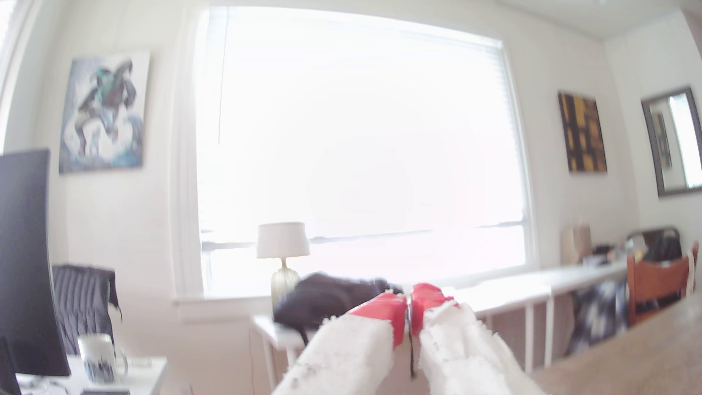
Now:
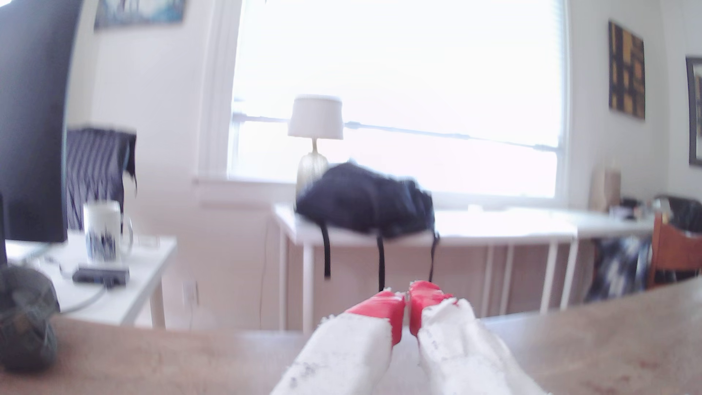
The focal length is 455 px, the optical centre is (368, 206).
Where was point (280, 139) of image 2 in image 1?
[250, 260]
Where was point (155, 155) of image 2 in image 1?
[133, 286]
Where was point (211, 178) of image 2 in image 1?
[190, 299]
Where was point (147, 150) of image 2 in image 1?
[126, 282]
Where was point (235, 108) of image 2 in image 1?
[203, 238]
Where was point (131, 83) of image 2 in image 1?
[98, 217]
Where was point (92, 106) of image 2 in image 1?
[68, 245]
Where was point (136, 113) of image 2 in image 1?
[109, 247]
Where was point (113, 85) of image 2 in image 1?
[82, 219]
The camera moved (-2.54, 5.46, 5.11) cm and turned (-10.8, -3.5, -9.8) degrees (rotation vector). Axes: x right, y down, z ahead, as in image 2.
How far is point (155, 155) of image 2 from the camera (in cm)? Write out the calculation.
In image 1: (133, 286)
Lens distortion: too large to triangulate
Depth ≈ 135.8 cm
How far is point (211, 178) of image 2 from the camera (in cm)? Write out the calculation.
In image 1: (190, 299)
Lens distortion: too large to triangulate
Depth ≈ 142.6 cm
